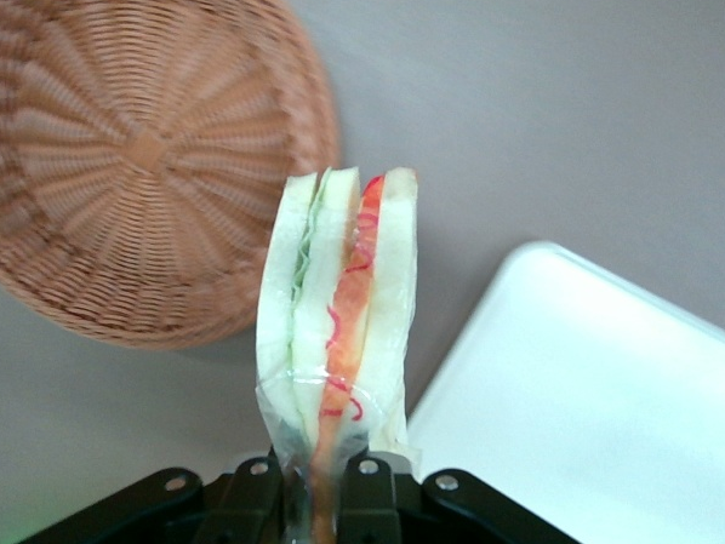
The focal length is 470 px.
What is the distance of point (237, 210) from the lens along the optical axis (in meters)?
0.372

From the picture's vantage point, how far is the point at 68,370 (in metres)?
0.430

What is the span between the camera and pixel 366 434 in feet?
0.409

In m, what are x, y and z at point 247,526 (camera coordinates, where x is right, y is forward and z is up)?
(-0.022, 0.088, -0.048)

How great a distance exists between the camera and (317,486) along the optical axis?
0.121 meters

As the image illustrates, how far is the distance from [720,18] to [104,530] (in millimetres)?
460

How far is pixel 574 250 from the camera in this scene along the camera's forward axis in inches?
15.29

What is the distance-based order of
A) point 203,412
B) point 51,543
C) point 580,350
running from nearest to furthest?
point 51,543 → point 580,350 → point 203,412

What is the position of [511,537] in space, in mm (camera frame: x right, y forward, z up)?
(29, 89, -51)

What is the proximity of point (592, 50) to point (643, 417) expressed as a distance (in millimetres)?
322

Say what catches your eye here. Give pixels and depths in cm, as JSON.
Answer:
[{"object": "cream tray", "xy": [601, 395], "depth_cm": 42.3}, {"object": "sandwich", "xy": [341, 309], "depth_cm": 13.1}, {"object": "basket", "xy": [130, 164], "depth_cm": 36.4}]

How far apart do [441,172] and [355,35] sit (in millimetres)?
120

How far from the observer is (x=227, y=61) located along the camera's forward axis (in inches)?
13.44

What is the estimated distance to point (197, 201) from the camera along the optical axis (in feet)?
1.217

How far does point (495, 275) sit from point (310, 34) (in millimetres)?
238

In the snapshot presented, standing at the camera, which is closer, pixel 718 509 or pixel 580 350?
pixel 580 350

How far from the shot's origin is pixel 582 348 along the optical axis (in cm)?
41.1
